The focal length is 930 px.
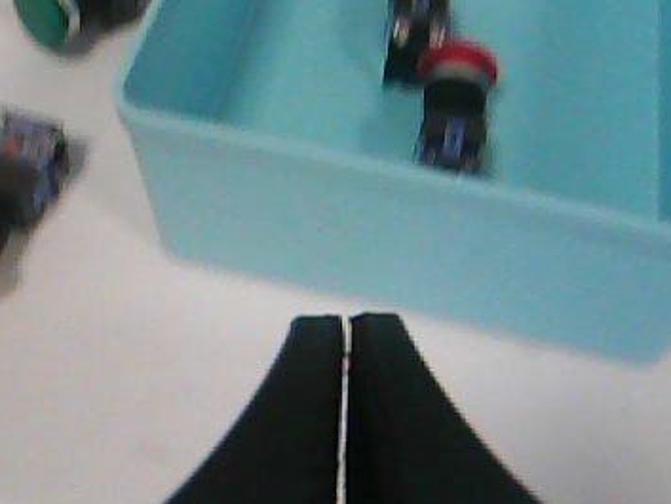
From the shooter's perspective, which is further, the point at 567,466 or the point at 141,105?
the point at 567,466

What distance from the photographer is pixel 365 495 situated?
91 mm

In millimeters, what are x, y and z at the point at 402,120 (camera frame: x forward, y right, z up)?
(461, 33, 65)

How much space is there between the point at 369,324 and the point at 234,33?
37.7cm

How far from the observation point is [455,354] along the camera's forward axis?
40.1 cm

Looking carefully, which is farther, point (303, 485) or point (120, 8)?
point (120, 8)

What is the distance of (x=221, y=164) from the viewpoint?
33.7 centimetres

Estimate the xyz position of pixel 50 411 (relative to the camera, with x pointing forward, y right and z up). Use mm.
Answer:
(373, -110, -61)

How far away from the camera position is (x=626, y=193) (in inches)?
17.52

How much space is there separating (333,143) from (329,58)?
56mm

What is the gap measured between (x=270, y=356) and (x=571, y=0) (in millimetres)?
268

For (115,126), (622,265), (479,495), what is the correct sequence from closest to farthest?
(479,495)
(622,265)
(115,126)

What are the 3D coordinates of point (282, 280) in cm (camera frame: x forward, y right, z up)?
(40.6, -2.3, -1.2)

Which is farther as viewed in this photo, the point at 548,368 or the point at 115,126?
the point at 115,126

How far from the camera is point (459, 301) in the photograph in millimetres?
387

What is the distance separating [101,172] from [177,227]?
7.1cm

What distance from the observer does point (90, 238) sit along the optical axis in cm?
41.4

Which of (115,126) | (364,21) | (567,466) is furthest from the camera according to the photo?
(364,21)

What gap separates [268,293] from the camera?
409 millimetres

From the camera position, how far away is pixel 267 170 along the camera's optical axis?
33.5 cm

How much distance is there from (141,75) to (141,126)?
0.03 m

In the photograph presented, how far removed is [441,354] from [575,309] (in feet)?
0.20

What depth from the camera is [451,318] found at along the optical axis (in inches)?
15.81
